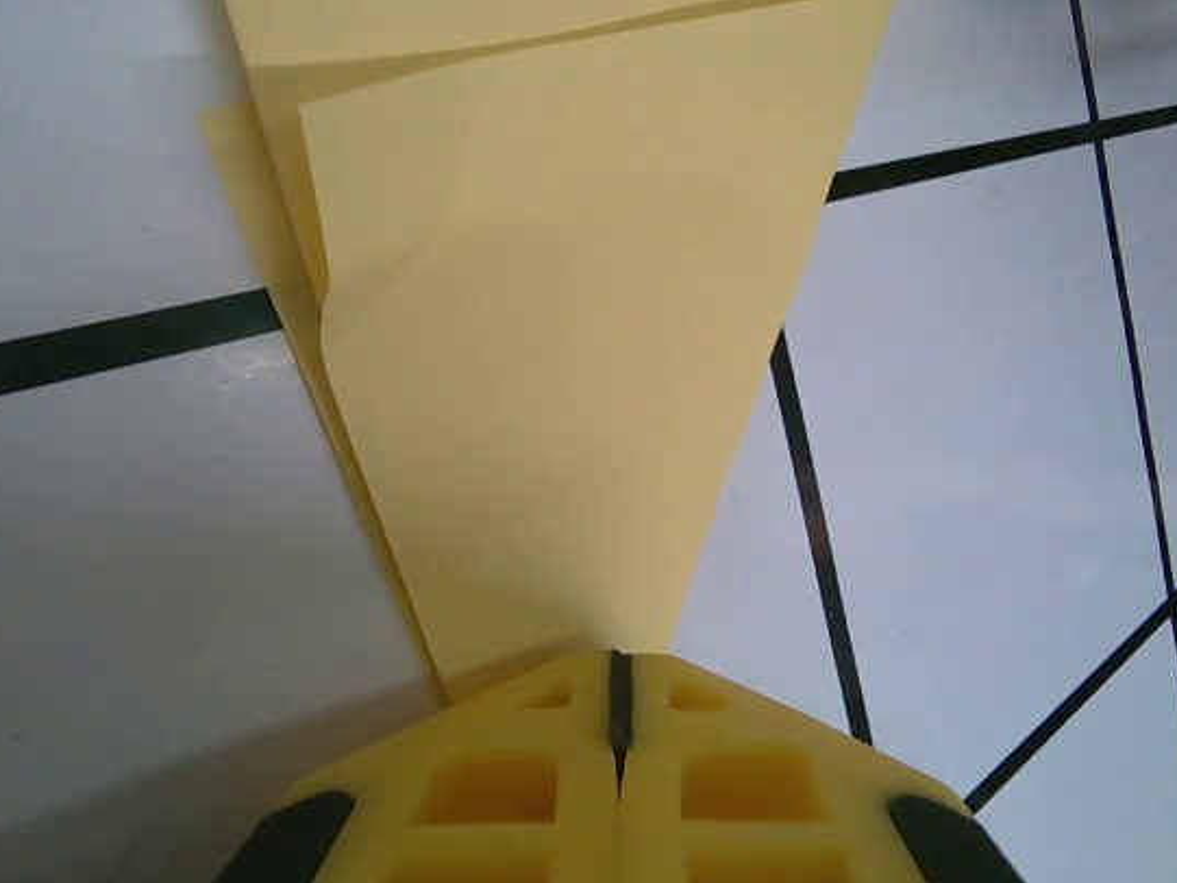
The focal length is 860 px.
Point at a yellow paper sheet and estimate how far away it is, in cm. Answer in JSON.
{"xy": [571, 227], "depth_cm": 9.6}
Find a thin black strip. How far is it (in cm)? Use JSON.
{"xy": [793, 414], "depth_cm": 11.7}
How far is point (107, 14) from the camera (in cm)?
7.1
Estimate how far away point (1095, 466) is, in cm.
16.4
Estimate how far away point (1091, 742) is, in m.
0.160
